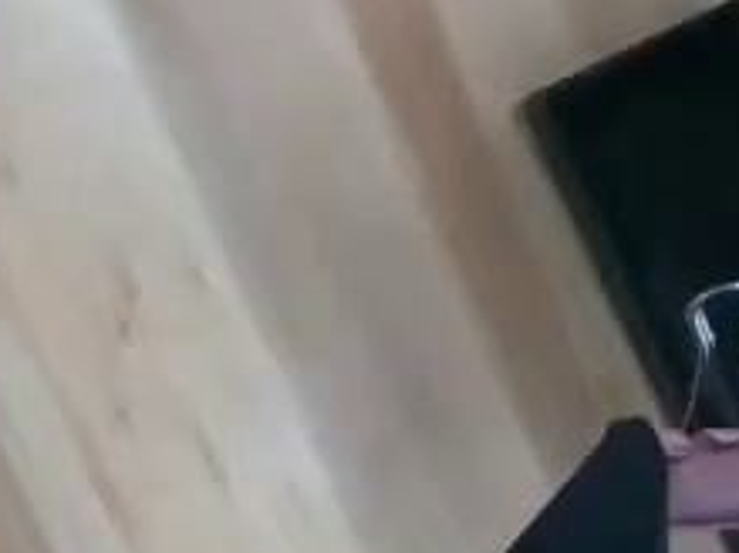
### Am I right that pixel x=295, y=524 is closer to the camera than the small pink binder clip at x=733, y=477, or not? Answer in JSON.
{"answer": false}

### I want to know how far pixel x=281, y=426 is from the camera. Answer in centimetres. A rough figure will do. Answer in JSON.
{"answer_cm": 25}

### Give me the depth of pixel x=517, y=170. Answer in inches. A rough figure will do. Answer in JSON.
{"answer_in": 10}

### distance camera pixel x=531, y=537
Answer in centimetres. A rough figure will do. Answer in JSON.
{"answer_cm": 8}

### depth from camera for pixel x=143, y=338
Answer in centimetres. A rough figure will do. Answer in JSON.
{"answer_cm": 25}

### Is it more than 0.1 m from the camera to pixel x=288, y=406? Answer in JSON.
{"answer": true}

